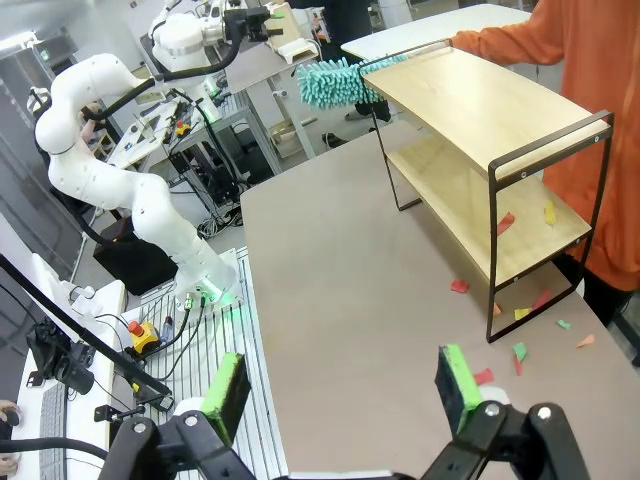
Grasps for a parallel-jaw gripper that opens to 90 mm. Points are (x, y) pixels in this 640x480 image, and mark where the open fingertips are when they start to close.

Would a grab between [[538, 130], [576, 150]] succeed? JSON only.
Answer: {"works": false, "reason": "off_balance"}

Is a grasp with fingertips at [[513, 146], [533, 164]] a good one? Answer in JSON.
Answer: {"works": true}

